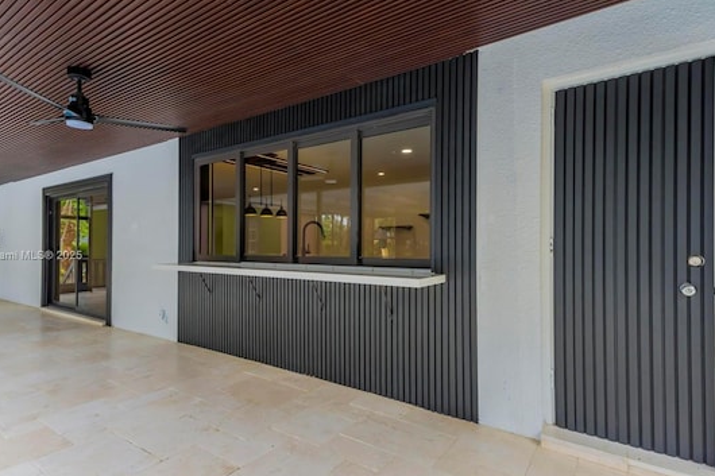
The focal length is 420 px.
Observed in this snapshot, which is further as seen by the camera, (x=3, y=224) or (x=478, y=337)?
(x=3, y=224)

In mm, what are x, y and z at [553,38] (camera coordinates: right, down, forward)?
(1239, -1261, 2749)

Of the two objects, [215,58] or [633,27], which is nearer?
[633,27]

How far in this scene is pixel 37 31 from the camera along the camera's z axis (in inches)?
103

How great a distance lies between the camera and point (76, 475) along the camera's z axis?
84.1 inches

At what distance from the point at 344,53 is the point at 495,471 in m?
2.84

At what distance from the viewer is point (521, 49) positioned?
9.39 feet

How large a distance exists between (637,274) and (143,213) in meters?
5.62

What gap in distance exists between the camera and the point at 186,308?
505cm

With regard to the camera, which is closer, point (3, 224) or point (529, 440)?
point (529, 440)

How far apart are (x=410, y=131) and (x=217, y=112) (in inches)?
80.5

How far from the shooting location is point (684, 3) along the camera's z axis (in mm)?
2358

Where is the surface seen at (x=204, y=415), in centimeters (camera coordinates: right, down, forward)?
(-112, 130, 293)

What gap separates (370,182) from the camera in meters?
3.81

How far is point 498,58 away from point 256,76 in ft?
5.97

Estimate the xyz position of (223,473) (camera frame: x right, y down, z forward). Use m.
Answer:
(-0.74, 1.30, 2.19)

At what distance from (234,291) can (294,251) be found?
39.7 inches

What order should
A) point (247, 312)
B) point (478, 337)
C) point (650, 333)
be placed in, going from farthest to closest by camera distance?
point (247, 312) → point (478, 337) → point (650, 333)

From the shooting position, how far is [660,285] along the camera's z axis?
7.89 ft

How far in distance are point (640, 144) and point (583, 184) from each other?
35 centimetres

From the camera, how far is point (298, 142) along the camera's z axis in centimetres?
404

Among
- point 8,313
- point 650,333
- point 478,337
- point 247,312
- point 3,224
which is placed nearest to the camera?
point 650,333

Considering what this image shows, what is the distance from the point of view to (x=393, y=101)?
11.2 feet
